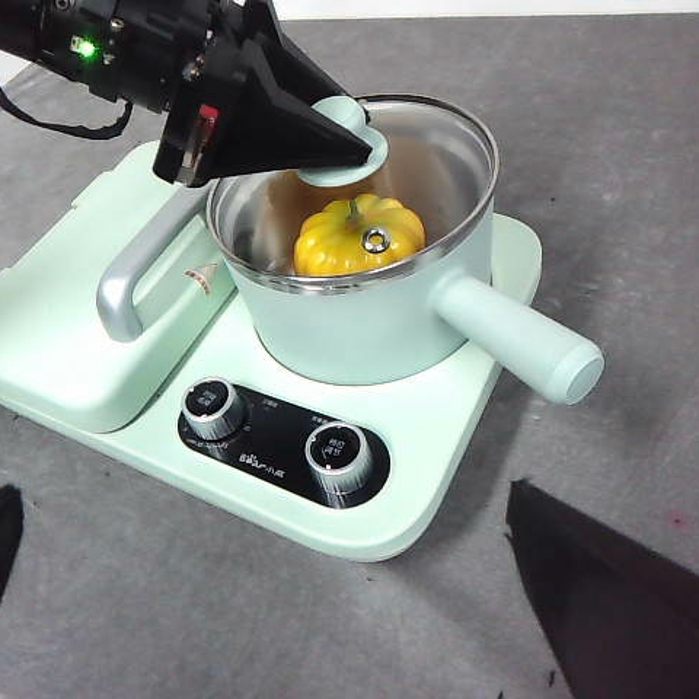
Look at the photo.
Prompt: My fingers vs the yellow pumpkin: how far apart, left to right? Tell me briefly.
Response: 5.7 centimetres right to line up with the yellow pumpkin.

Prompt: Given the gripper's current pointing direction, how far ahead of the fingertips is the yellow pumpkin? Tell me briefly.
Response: About 28.0 centimetres along the axis.

